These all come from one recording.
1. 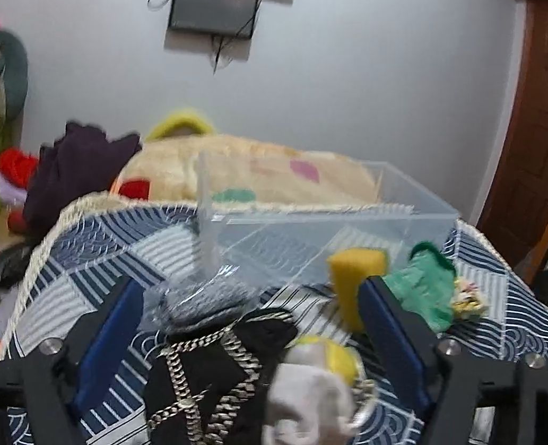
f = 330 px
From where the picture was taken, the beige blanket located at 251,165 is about 38.5 centimetres away.
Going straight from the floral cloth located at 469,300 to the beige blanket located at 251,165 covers 28.0 centimetres.
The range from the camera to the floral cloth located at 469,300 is 24.1 centimetres.
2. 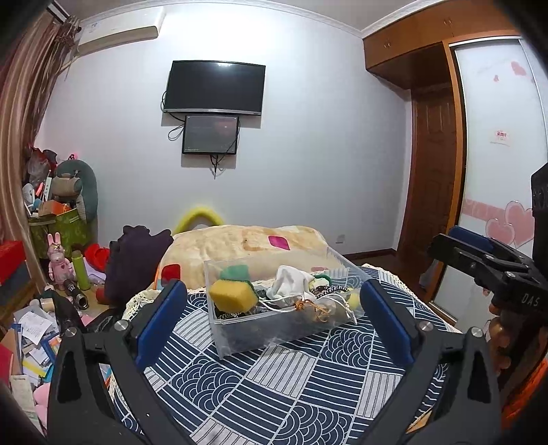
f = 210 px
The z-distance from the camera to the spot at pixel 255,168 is 157.8 centimetres.
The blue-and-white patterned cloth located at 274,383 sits 20.4 centimetres from the camera.
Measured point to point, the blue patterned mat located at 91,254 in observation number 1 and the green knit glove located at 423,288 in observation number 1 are 29.8 centimetres apart.
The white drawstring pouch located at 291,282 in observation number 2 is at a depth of 27.1 centimetres.
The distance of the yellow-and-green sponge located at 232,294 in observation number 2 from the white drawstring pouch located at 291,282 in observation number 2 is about 8.3 centimetres.
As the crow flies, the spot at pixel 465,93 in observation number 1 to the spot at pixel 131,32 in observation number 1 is 200.6 centimetres.
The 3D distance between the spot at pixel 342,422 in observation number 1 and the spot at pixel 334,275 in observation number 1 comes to 12.9 centimetres.
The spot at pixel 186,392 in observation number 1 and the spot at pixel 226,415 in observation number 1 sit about 5.2 centimetres from each other.
